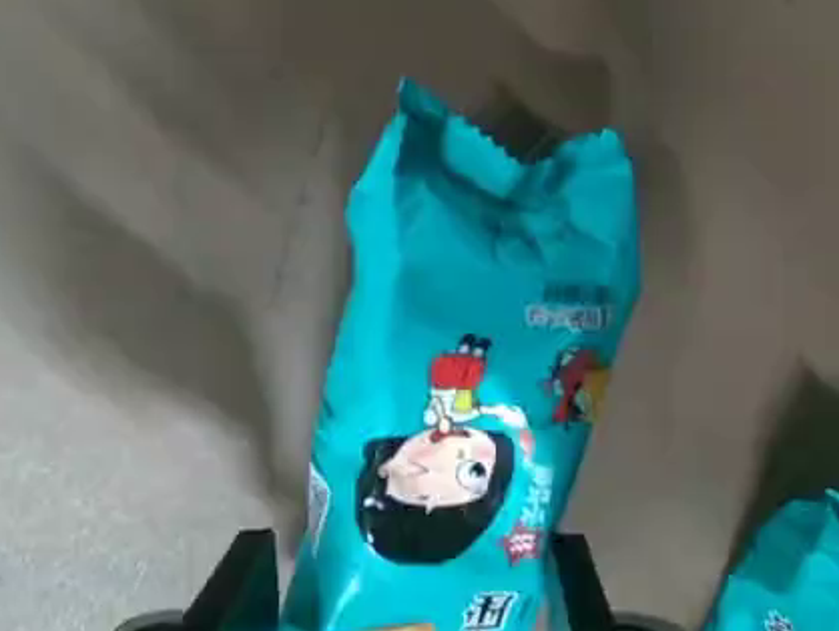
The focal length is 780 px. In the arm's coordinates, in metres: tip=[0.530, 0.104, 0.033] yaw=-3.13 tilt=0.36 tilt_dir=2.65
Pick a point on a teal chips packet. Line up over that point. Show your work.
Teal chips packet: pixel (476, 416)
Where the gripper would land: (415, 561)
Gap right in the image ≈ 0.007 m
Gap up in the image ≈ 0.038 m
Image right, in the arm's axes = (cos(yaw), sin(yaw)) = (cos(-3.13), sin(-3.13)) = (-1.000, -0.012)
Image up, in the arm's axes = (-sin(yaw), cos(yaw)) = (0.012, -1.000)
Move = gap right × image right + gap up × image up = 0.007 × (-1.000, -0.012) + 0.038 × (0.012, -1.000) = (-0.007, -0.038) m
Target = tip + move = (0.530, 0.104) + (-0.007, -0.038) = (0.523, 0.066) m
Length of the move = √((-0.007)² + (-0.038)²) = 0.039 m
Already lined up (within 0.02 m)? 0.039 ≥ 0.02, so no
